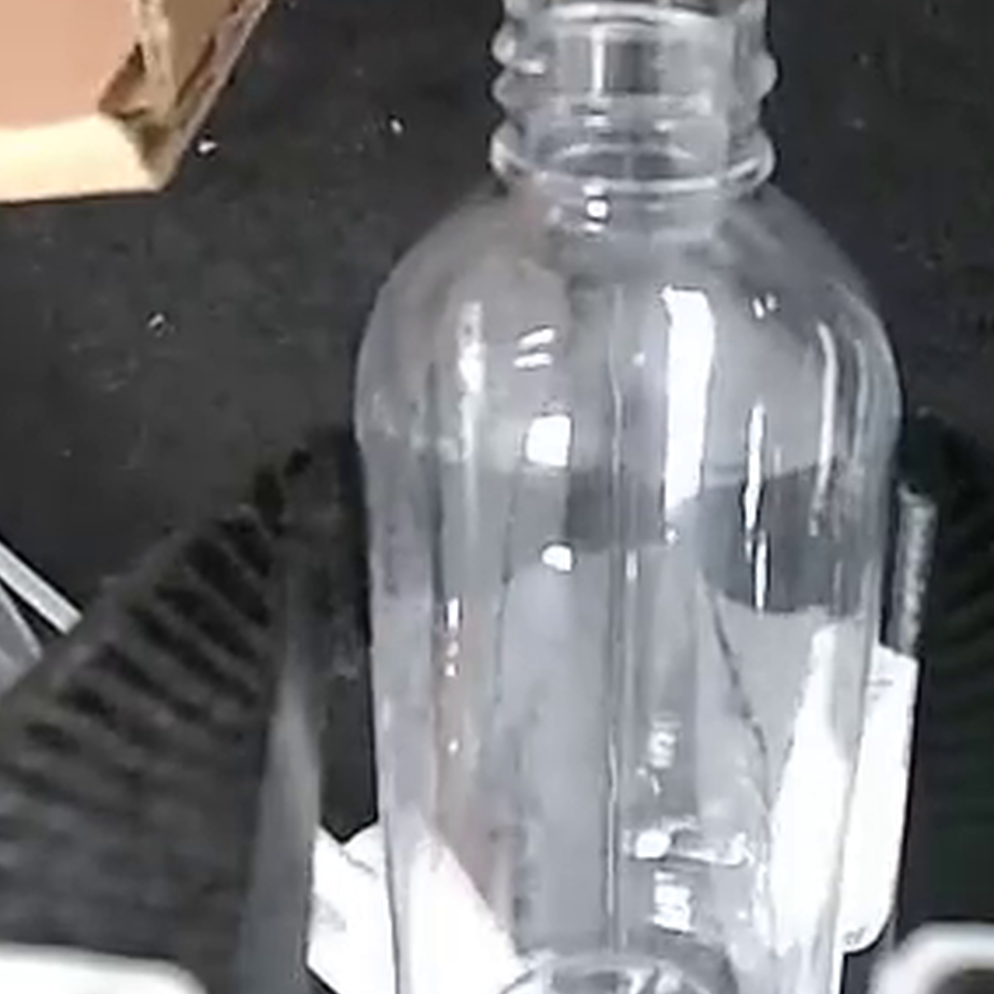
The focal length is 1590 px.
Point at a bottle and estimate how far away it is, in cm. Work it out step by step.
Position in the image: (631, 379)
Edge pixels: (372, 542), (887, 542)
Size in pixels = 887 - 372 = 515 px
Real size: about 4.0 cm
Depth = focal length * real size / size in pixels = 1590 * 4.0 / 515 = 12.3 cm
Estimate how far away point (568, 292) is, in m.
0.115
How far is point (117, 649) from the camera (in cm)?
10.5
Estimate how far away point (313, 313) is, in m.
0.182
